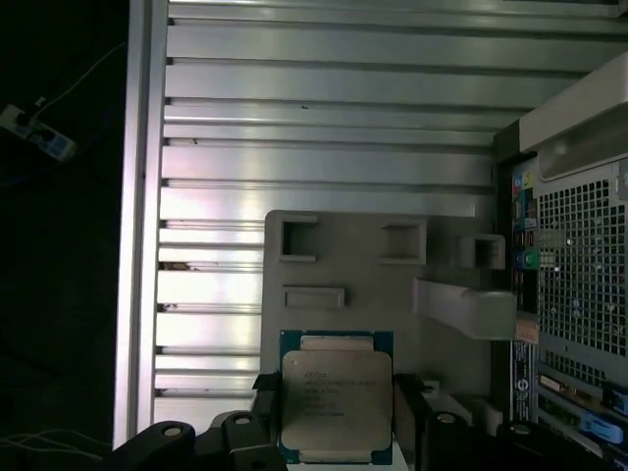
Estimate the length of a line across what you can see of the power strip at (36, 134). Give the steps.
True span ≈ 7.0 cm
Opposite edges: (31, 144), (43, 123)
Span in the image = √((43 - 31)² + (144 - 123)²) = 24 px
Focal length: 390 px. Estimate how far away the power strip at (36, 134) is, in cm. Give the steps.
Depth = focal length × true span / span in the image = 390 × 7.0 / 24 = 113.8 cm
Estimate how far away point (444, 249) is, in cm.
36.7
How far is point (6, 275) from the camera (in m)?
1.148
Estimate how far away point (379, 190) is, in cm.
37.4
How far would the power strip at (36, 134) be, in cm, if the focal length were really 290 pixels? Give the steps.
Depth = focal length × true span / span in the image = 290 × 7.0 / 24 = 84.6 cm
